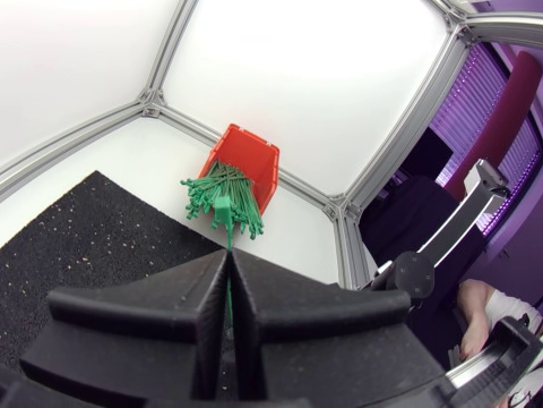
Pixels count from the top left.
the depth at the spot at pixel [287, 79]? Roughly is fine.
Roughly 652 mm from the viewpoint.

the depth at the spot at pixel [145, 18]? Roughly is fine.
The spot at pixel [145, 18] sits about 439 mm away.

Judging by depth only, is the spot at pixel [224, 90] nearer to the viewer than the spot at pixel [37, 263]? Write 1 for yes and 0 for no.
0

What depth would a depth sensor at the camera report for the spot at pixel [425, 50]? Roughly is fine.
547 mm or so.

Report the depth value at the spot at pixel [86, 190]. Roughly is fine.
I'd estimate 367 mm.

